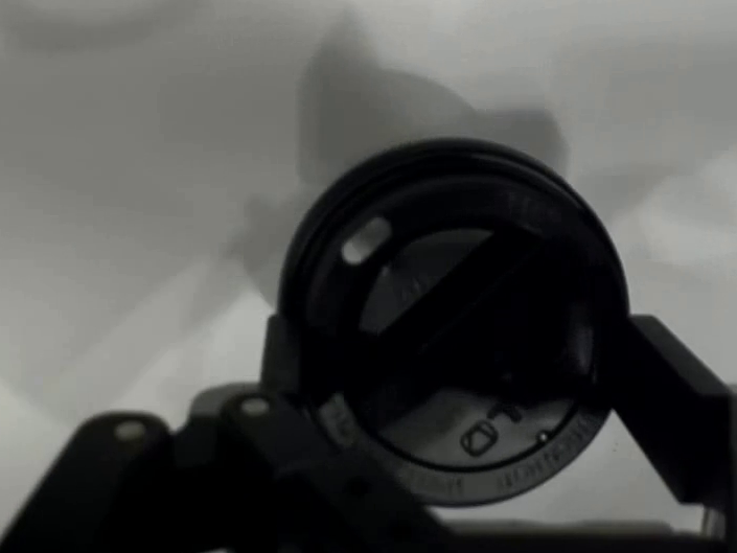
point [359, 323] vs point [181, 202] farther: point [181, 202]
range to point [231, 201]: 21.2 centimetres
point [244, 171] camera distance: 21.0 centimetres
dist point [181, 202] to point [100, 325]: 4.3 centimetres
point [305, 298] z-depth: 15.2 centimetres
point [100, 325] camera depth: 21.5 centimetres
